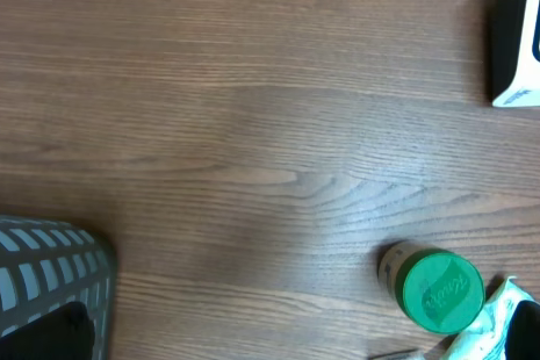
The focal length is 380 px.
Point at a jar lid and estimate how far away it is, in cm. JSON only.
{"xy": [441, 290], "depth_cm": 29.6}
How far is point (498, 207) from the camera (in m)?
0.379
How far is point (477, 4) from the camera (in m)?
0.384
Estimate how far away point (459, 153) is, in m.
0.382
